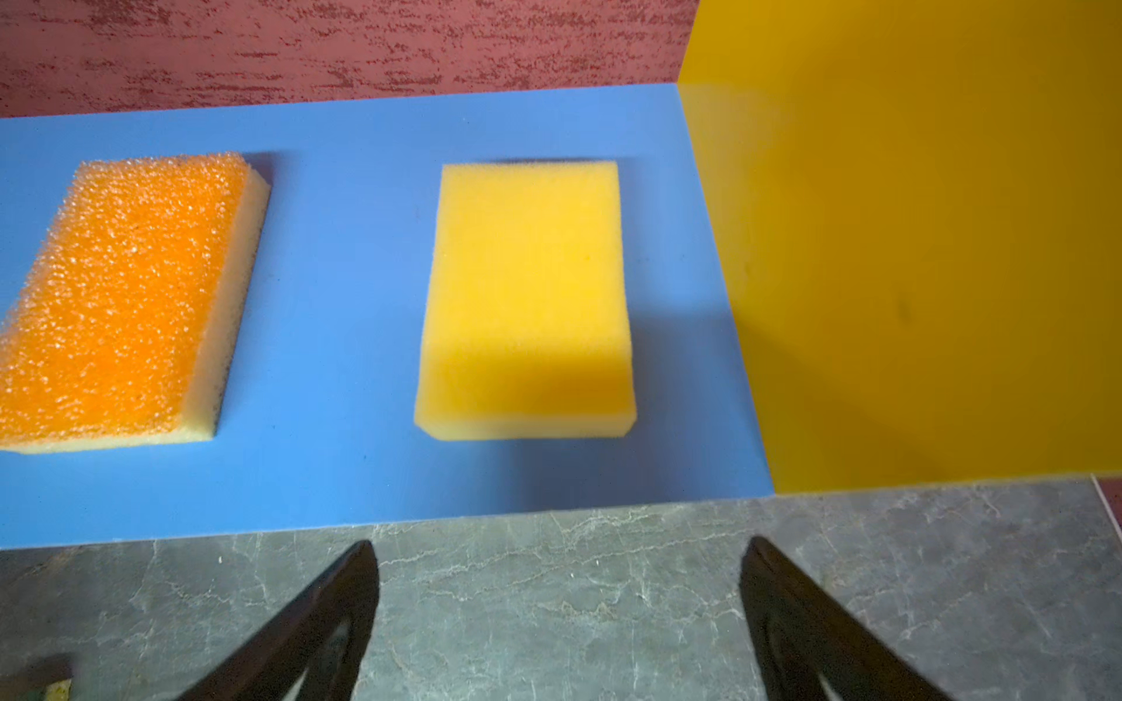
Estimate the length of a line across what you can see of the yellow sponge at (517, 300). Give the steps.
Actual span: about 6.7 cm
Edges: (427, 303), (624, 298)
Span in the image = sqrt((624 - 427)^2 + (303 - 298)^2) = 197 px
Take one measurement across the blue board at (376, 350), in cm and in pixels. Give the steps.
Actual span: about 19.6 cm
Edges: (362, 101), (386, 521)
Span in the image = sqrt((386 - 362)^2 + (521 - 101)^2) = 421 px
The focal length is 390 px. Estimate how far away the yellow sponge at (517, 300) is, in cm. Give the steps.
Depth = focal length * actual span / span in the image = 390 * 6.7 / 197 = 13.3 cm
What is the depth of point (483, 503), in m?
0.141
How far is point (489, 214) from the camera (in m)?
0.148
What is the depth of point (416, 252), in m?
0.177
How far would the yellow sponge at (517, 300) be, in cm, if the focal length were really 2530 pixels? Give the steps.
Depth = focal length * actual span / span in the image = 2530 * 6.7 / 197 = 86.0 cm
